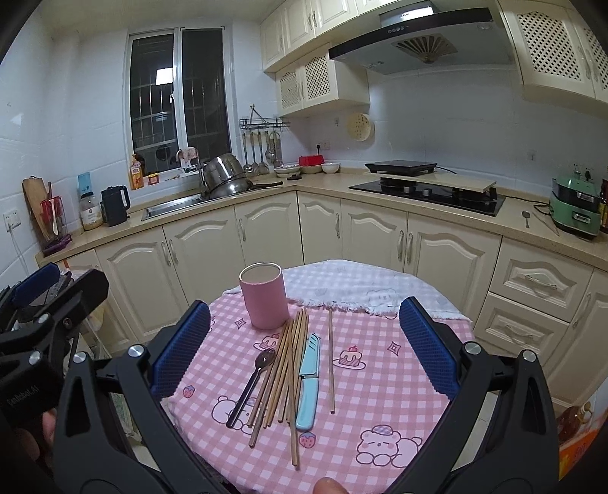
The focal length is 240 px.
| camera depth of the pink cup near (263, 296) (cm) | 39.8 |
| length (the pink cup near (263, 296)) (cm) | 13.6 |
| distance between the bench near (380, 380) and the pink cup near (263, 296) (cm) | 24.2 |
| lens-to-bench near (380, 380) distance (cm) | 29.0 |
